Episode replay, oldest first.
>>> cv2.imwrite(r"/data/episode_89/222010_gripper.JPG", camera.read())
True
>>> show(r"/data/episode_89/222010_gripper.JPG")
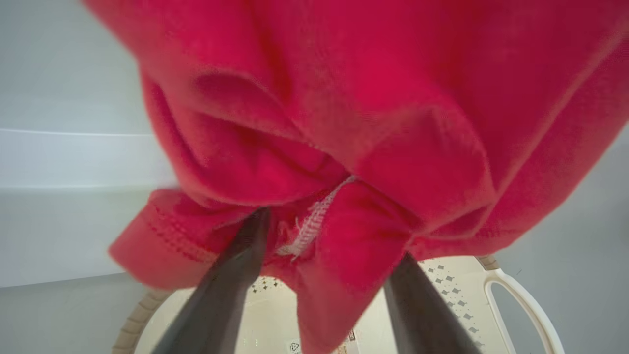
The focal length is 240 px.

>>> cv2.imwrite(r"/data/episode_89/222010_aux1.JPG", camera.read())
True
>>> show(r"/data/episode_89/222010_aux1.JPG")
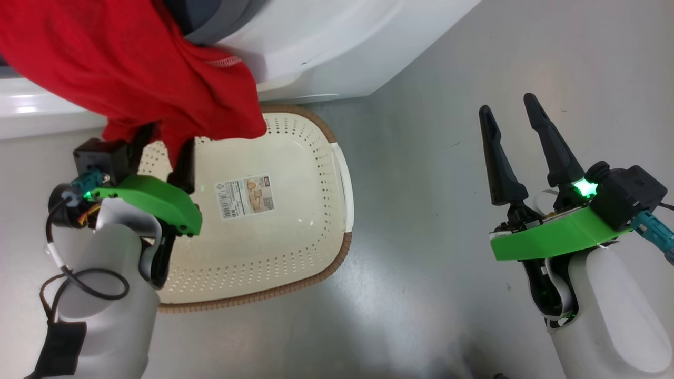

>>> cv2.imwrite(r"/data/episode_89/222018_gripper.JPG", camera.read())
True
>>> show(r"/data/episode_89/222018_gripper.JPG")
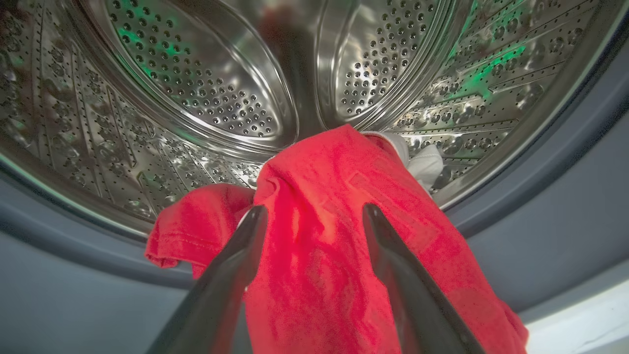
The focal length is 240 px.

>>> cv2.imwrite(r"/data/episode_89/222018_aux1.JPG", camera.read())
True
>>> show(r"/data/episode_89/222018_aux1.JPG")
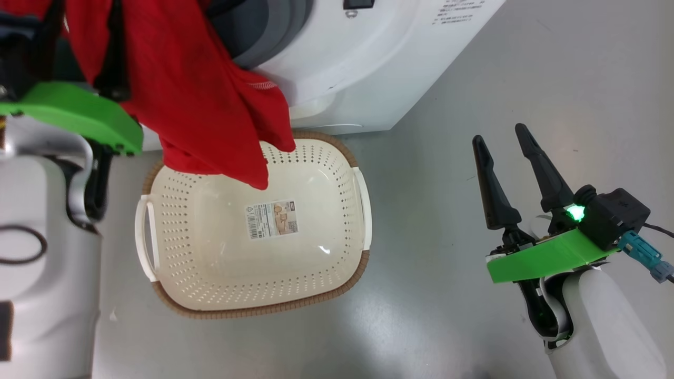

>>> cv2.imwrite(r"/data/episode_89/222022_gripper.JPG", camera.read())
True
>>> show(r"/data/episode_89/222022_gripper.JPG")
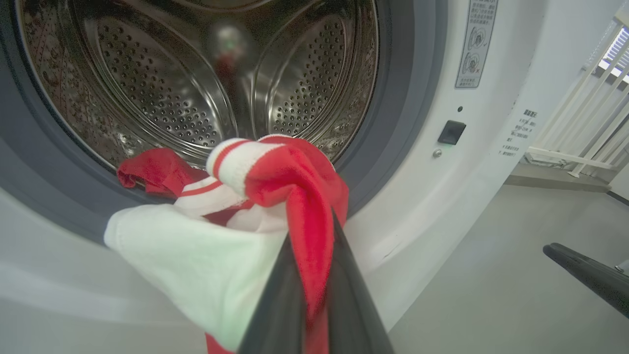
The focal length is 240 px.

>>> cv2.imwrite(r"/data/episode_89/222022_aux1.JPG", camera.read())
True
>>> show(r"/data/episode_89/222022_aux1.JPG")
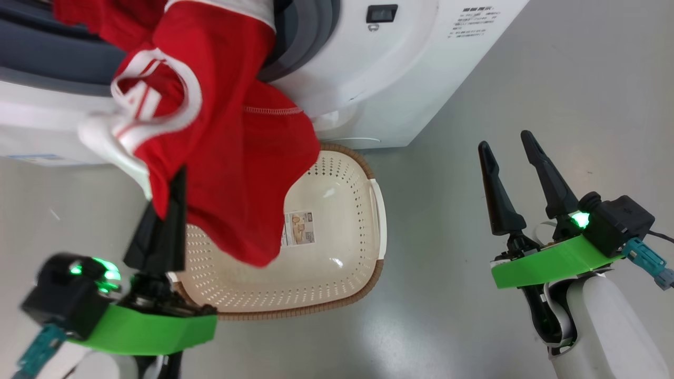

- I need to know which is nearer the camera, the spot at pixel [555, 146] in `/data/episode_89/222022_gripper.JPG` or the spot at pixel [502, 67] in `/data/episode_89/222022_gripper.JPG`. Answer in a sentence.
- That's the spot at pixel [502, 67] in `/data/episode_89/222022_gripper.JPG`.
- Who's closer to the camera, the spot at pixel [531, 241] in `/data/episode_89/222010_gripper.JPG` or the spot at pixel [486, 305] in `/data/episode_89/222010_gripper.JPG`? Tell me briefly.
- Going with the spot at pixel [486, 305] in `/data/episode_89/222010_gripper.JPG`.
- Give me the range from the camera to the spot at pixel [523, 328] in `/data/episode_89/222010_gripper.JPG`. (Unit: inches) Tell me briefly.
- 15.4 in from the camera.
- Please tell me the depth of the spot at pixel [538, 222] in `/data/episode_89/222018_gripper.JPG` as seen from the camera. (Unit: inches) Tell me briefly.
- Approximately 6.1 in.
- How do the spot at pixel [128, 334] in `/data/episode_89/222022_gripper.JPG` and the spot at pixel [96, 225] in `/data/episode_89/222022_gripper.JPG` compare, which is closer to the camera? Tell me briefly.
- The spot at pixel [96, 225] in `/data/episode_89/222022_gripper.JPG`.
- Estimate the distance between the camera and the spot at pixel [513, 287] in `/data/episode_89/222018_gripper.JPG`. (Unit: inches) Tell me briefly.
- Approximately 6.1 in.
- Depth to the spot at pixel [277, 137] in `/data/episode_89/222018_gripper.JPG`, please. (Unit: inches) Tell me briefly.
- Roughly 16.6 in.
